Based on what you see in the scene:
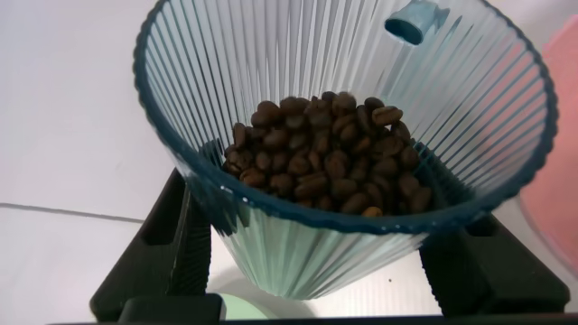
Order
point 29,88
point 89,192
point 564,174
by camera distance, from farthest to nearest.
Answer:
point 89,192
point 29,88
point 564,174

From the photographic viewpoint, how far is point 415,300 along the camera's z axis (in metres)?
0.20

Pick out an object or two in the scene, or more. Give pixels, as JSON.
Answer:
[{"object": "light blue loop handle", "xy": [415, 18]}, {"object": "cup", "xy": [349, 134]}]

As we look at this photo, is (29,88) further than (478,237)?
Yes

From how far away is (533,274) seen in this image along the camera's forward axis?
6.7 cm

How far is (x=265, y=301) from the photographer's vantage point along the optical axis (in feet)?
0.89

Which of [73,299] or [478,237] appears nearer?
[478,237]

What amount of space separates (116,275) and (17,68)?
27.5 cm

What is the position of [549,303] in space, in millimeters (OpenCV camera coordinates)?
(58, 31, 63)

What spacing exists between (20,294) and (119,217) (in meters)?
0.15

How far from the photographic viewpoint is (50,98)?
265 millimetres

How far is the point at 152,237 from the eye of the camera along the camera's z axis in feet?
0.25

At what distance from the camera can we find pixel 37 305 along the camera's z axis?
0.38m

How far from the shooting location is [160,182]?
1.217 feet

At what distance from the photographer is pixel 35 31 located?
236 mm

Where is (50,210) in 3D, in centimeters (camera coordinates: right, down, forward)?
(-25.9, 5.5, 32.0)

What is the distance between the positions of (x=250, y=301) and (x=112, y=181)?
0.21 metres

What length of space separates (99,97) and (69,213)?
14.8 centimetres
